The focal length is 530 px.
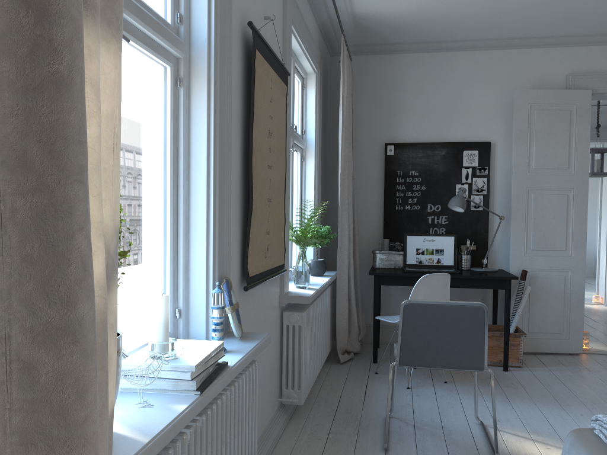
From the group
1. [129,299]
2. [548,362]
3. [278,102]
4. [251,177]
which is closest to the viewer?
[129,299]

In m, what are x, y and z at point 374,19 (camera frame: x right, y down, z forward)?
(0.58, -1.77, 4.29)

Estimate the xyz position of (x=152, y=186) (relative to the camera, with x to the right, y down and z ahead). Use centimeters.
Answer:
(-49, -17, 171)

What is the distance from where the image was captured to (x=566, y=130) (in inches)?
181

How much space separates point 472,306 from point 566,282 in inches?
101

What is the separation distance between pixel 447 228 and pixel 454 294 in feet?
2.05

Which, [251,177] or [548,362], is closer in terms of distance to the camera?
[251,177]

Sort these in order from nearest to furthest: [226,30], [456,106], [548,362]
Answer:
[226,30] → [548,362] → [456,106]

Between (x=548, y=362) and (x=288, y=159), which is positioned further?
(x=548, y=362)

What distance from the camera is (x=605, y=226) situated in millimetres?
7511

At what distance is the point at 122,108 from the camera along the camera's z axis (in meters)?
1.51

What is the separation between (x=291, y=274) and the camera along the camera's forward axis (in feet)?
12.3

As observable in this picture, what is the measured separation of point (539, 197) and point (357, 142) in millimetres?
1714

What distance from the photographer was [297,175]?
165 inches

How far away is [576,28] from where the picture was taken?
14.5 feet

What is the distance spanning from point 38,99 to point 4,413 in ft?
1.15

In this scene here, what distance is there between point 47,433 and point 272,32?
2508mm

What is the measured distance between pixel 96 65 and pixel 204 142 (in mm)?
1161

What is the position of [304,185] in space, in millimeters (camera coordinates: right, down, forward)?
(7, -418, 4217)

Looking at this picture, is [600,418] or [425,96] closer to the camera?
[600,418]

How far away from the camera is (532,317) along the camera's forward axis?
4.68 meters

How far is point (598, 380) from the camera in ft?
13.0

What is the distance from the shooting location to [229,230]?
2.03m
